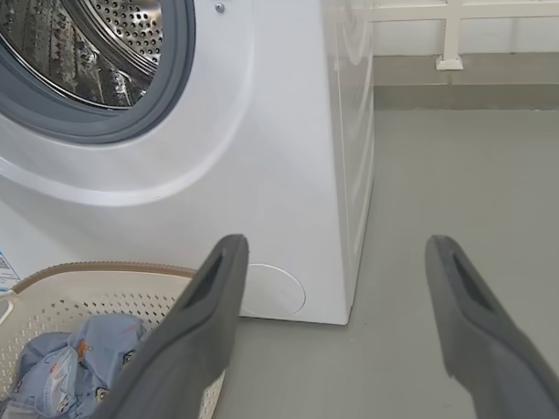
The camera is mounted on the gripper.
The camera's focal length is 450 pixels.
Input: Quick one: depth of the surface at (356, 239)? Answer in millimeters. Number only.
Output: 645
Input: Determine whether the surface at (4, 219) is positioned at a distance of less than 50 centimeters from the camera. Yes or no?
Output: No
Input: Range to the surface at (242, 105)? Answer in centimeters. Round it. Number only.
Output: 44
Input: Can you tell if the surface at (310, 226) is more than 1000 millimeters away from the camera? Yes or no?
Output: No
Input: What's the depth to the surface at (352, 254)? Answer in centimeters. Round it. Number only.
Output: 58
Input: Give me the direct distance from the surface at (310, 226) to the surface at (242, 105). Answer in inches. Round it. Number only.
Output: 6
